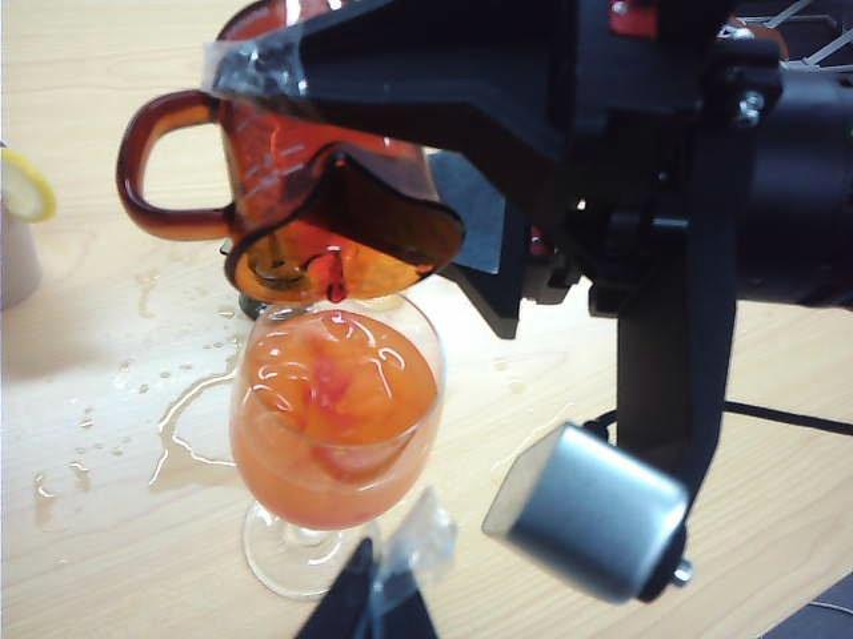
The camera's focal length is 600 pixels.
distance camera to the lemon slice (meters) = 0.325
